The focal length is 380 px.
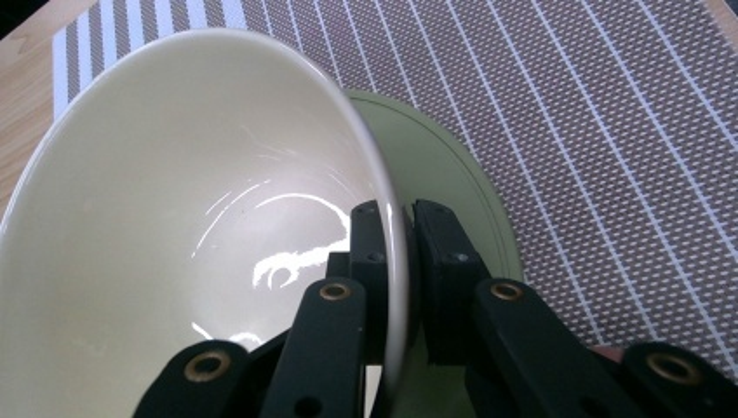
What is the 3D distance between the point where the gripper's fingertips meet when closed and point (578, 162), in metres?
0.061

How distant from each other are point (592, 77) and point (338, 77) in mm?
94

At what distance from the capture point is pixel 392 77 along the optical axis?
5.90 inches

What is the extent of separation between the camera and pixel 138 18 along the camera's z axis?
225 millimetres

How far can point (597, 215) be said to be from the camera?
4.48 inches

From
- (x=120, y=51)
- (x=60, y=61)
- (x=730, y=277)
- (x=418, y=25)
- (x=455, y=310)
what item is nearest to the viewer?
(x=455, y=310)

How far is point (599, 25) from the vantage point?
12.4cm

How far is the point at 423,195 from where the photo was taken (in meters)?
0.131

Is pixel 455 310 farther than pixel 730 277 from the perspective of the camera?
No

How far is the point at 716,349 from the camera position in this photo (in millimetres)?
98

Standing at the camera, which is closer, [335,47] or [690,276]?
[690,276]

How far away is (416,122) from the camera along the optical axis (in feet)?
0.449

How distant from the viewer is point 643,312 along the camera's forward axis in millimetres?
105

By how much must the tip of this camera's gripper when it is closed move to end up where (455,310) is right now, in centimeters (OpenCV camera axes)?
(0.8, 1.3, -3.9)

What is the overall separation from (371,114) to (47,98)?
238 millimetres

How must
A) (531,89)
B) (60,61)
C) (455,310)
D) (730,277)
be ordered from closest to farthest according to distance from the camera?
(455,310)
(730,277)
(531,89)
(60,61)

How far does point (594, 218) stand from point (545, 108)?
0.039 metres

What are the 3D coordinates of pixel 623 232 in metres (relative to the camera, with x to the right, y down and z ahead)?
(0.075, 0.007, 0.110)

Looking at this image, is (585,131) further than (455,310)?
Yes

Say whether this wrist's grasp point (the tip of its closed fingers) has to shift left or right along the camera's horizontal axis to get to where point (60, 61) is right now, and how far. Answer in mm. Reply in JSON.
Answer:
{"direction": "left", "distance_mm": 214}

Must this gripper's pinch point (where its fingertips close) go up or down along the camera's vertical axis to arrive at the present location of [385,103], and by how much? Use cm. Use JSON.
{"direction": "up", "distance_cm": 4.6}

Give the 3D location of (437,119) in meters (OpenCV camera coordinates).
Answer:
(0.026, -0.033, 0.140)

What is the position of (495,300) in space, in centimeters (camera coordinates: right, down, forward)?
(2.2, 1.6, 6.7)

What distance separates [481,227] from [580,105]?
0.051 m

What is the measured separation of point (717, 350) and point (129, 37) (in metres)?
0.300

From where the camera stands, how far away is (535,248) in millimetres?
118
